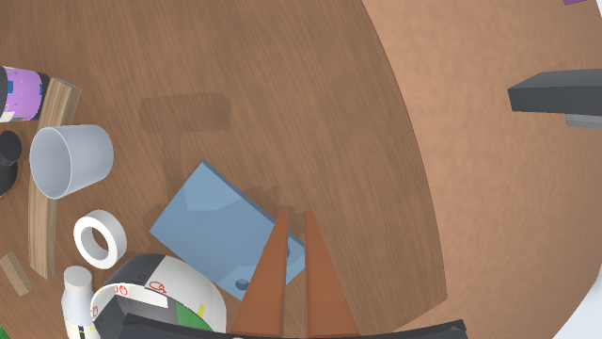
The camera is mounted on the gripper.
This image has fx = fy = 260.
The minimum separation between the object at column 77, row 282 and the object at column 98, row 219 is 0.022 metres.
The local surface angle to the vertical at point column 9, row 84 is 0°.
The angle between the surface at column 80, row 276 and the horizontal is 90°.
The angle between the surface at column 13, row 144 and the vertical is 0°.
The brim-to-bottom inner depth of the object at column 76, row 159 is 0.052 metres.
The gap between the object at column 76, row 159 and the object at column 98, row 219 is 0.026 metres.
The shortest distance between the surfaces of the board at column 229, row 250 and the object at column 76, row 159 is 0.059 metres.
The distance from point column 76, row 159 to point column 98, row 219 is 0.064 metres.
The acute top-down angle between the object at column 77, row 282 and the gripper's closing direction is 69°.
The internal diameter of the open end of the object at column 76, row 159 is 0.047 metres.
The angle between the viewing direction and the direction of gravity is 13°.
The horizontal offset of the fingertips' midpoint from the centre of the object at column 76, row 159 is 0.172 metres.
